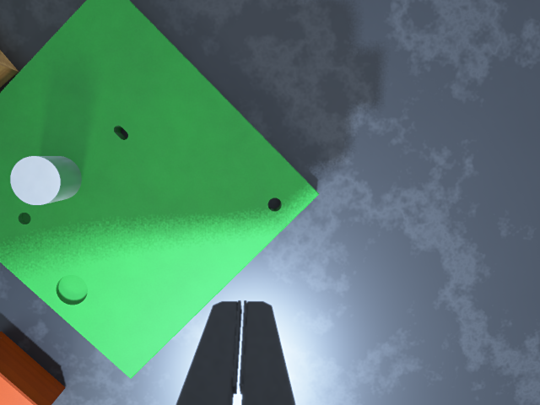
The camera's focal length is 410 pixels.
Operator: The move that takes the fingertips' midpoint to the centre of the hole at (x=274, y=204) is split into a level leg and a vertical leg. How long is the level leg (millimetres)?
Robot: 23 mm
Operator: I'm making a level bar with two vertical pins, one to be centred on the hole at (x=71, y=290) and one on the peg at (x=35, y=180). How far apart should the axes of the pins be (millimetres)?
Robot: 66 mm
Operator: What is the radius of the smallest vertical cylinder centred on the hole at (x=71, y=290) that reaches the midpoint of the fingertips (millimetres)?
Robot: 110 mm
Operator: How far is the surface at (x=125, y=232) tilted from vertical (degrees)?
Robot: 90 deg
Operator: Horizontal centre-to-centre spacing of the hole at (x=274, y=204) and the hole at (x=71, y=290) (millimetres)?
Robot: 129 mm
